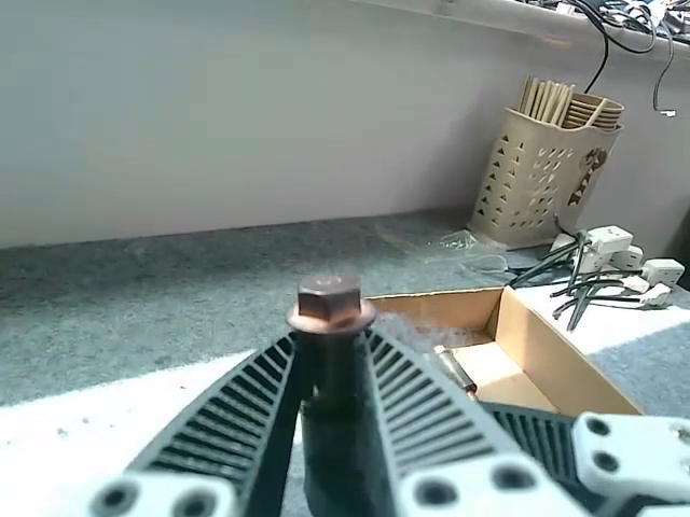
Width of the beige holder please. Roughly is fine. I'd say 6 inches.
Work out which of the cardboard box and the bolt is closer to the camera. The bolt is closest.
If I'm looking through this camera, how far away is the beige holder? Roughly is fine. It's about 23 inches away.
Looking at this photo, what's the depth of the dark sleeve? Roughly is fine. Somewhere near 5 inches.
